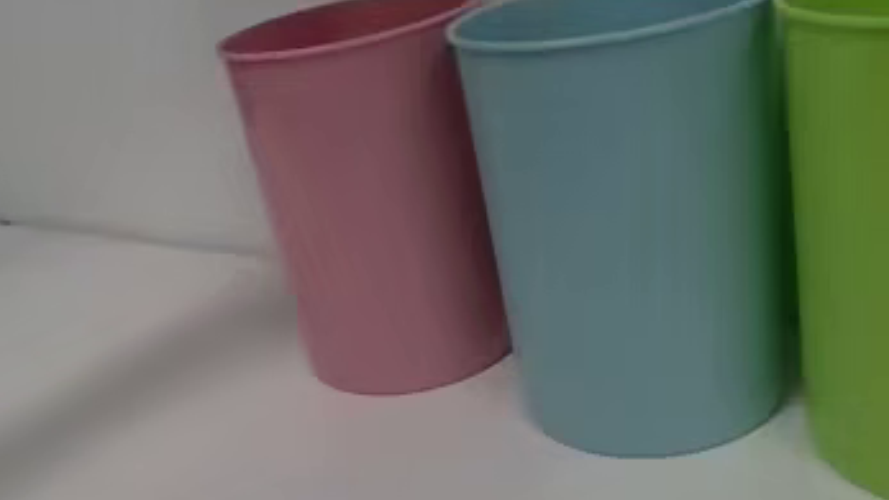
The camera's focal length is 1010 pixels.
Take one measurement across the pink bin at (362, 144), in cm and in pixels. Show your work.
Physical size ≈ 24.1 cm
Edges: (343, 4), (431, 386)
Size in the image = √((431 - 343)² + (386 - 4)²) = 392 px
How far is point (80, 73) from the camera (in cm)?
89.0
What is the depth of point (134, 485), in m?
0.555
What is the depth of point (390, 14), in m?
0.616
